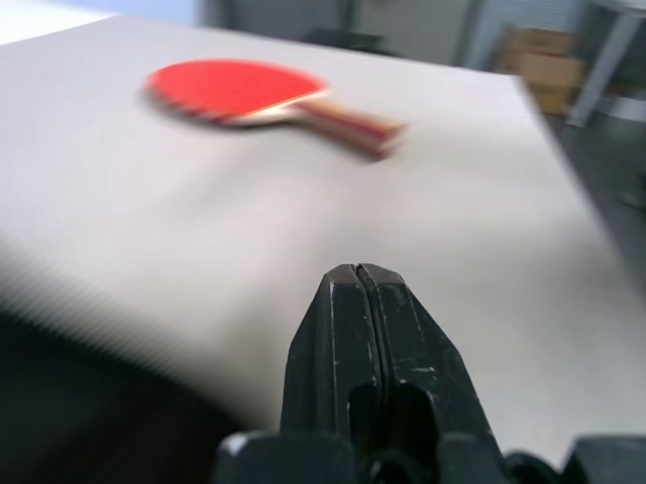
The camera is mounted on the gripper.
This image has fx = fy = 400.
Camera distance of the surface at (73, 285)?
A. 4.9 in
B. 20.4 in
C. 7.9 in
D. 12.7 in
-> C
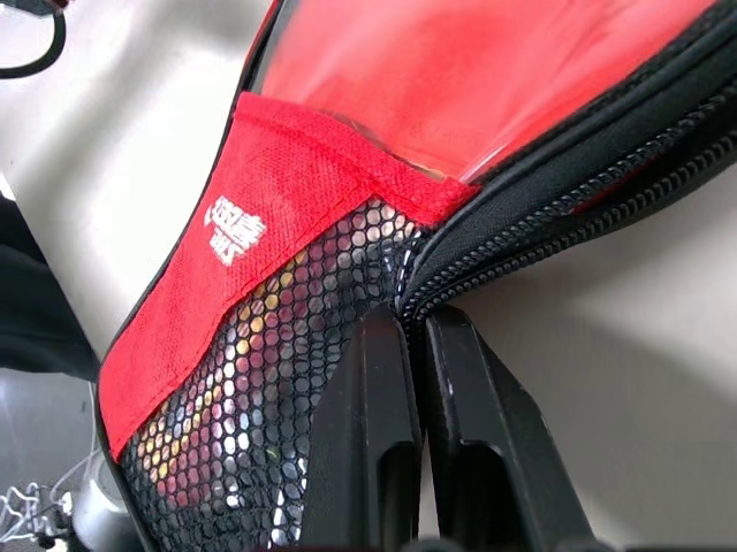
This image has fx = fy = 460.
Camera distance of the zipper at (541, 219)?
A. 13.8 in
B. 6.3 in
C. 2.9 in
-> C
